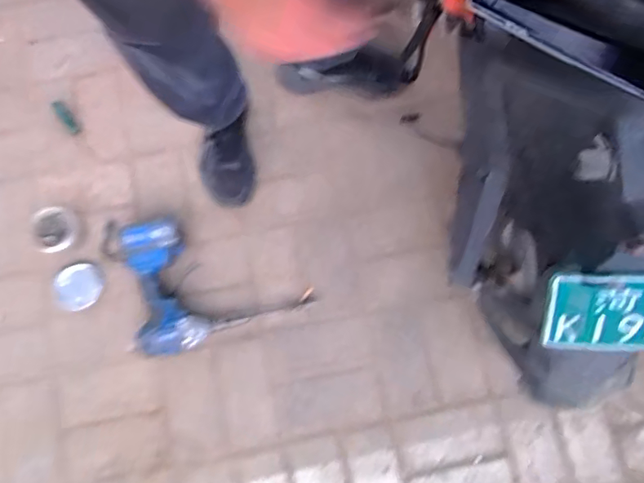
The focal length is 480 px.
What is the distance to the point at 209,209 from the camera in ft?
3.083

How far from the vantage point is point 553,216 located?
1.961 ft

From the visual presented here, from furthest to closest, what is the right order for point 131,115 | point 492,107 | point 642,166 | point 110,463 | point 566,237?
point 131,115
point 110,463
point 492,107
point 566,237
point 642,166

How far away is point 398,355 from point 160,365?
1.453ft

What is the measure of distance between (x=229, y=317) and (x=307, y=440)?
26.2 cm

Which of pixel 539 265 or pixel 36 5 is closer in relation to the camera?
pixel 539 265

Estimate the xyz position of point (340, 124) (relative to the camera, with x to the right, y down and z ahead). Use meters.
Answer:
(0.038, -0.243, 0.990)

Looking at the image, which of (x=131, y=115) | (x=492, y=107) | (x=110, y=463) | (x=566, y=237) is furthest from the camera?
(x=131, y=115)

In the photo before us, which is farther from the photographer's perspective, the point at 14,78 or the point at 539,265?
the point at 14,78

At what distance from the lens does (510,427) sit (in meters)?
0.896

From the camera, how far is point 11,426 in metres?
0.841

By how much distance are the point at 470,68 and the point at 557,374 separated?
0.454 metres

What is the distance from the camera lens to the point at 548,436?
2.943 ft

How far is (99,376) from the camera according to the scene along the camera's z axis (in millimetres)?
863

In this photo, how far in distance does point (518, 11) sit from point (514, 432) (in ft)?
2.717

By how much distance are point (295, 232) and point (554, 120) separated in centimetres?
49.7

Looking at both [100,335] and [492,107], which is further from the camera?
[100,335]

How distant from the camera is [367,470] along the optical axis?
850 mm

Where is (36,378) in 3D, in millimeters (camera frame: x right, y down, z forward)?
(-531, 254, 862)

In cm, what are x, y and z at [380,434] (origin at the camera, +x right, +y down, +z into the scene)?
(10.4, 34.4, 85.1)

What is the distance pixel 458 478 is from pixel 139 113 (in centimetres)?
92.7

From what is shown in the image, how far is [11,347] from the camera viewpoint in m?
0.873

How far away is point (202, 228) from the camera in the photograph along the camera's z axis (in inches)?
36.57
